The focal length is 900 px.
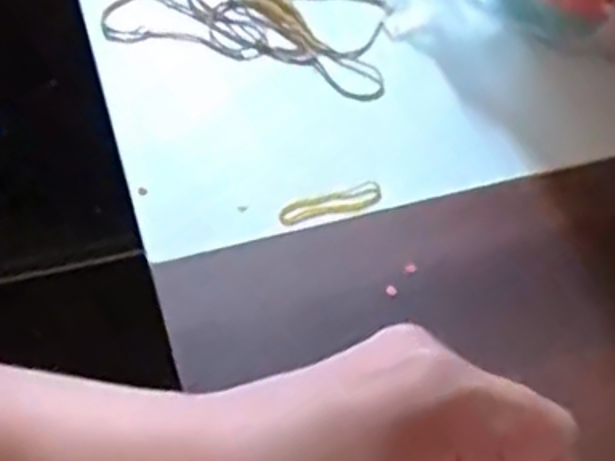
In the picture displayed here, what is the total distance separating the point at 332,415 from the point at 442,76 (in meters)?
0.326

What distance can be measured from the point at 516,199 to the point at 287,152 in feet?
0.401

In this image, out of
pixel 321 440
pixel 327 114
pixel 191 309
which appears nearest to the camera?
pixel 321 440

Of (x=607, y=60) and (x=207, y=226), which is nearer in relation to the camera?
(x=207, y=226)

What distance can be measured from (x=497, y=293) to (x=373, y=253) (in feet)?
0.207

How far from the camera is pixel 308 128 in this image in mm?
490

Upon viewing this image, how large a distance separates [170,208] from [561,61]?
0.790 feet

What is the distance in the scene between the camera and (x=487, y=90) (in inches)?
20.42

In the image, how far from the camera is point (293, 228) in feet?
1.474

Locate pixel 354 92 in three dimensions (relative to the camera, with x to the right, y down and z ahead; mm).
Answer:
(27, -78, 506)

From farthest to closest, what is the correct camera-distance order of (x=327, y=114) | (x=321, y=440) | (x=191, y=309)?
1. (x=327, y=114)
2. (x=191, y=309)
3. (x=321, y=440)

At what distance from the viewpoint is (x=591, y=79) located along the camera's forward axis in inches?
20.50

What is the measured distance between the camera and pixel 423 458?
0.713ft

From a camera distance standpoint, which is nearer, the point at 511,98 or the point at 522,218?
the point at 522,218

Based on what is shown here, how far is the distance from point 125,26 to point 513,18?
221mm

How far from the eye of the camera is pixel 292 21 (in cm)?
52.9

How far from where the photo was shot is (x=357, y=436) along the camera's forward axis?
0.724 ft

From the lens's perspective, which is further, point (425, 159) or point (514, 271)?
point (425, 159)

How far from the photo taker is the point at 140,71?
496 mm

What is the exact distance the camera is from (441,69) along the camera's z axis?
51.5cm

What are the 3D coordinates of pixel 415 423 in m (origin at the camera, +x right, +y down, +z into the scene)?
(0.026, 0.047, 0.218)

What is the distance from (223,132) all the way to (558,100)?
0.197m

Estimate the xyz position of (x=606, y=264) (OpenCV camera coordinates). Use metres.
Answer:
(0.148, 0.017, 0.444)
